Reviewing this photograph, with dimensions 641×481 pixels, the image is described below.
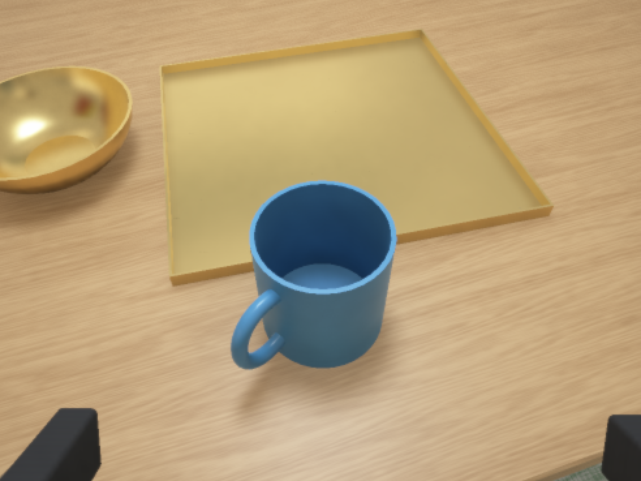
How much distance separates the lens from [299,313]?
0.292m

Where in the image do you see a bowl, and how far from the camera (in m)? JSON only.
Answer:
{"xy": [39, 129], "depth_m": 0.489}

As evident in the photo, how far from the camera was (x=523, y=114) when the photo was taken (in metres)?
0.513

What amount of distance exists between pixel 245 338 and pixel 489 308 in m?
0.186

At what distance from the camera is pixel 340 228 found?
0.356 m

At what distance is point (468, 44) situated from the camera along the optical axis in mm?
597

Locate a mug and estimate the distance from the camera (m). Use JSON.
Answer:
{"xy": [317, 256], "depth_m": 0.383}

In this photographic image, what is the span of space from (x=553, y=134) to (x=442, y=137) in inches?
4.19

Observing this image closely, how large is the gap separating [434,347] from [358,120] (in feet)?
0.813

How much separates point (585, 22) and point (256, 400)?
59.9 cm

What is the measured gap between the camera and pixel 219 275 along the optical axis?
0.385 m

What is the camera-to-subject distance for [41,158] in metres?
0.469

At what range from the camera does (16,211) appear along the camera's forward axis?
43.1 cm

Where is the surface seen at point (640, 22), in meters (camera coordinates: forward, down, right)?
(0.625, -0.265, 0.387)

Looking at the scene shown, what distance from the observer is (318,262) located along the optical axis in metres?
0.390

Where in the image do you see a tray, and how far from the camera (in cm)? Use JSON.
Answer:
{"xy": [330, 131], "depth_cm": 49.4}

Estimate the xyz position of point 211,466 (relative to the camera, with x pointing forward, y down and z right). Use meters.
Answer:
(0.302, 0.133, -0.065)

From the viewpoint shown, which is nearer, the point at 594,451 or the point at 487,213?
the point at 594,451
